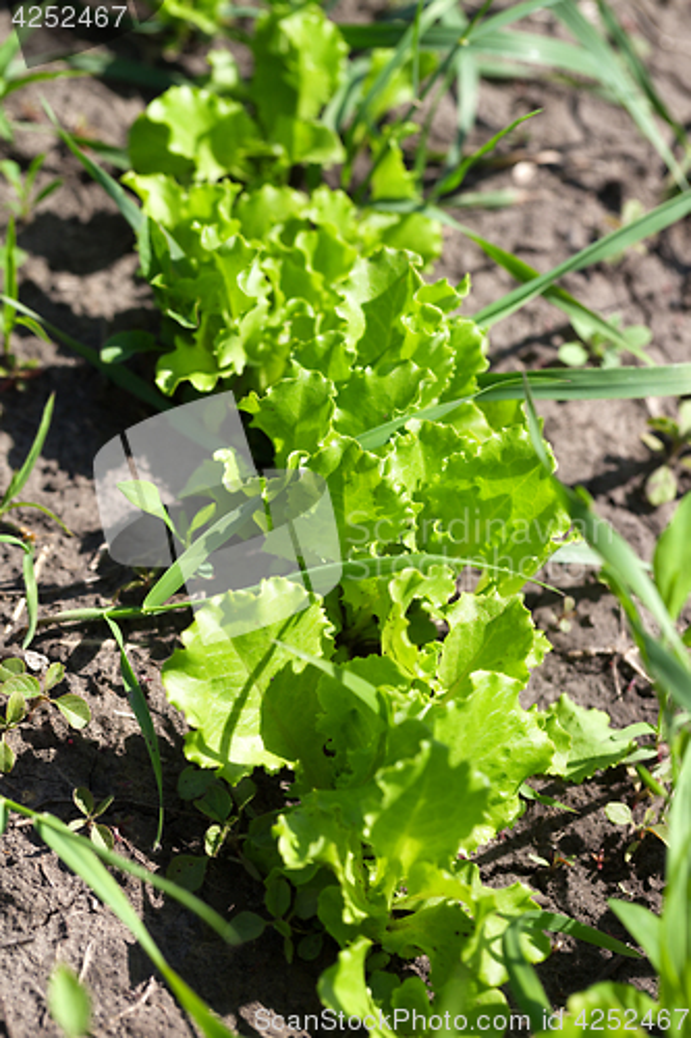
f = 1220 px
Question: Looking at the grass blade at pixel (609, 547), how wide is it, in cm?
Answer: roughly 0.7 cm

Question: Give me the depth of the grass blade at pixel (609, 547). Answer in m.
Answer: I'd say 0.342 m.

